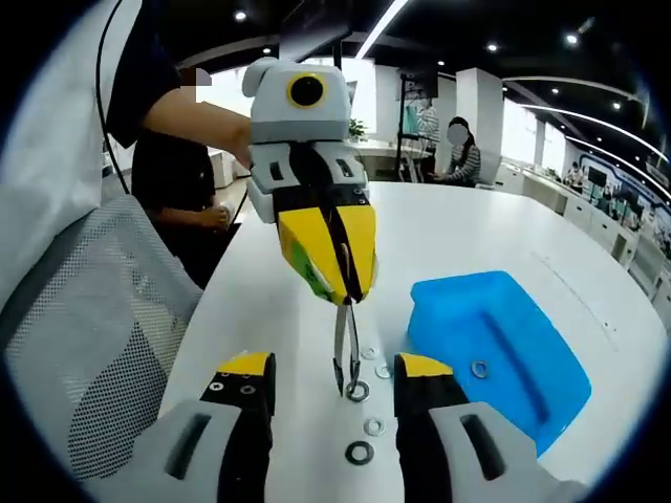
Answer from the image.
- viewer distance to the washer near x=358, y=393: 0.5 feet
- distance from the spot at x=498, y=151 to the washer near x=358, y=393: 15.8 feet
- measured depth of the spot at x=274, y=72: 0.4 feet
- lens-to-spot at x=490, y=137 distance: 9.7 feet
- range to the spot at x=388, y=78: 10.6 feet
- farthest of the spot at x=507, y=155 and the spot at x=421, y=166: The spot at x=507, y=155
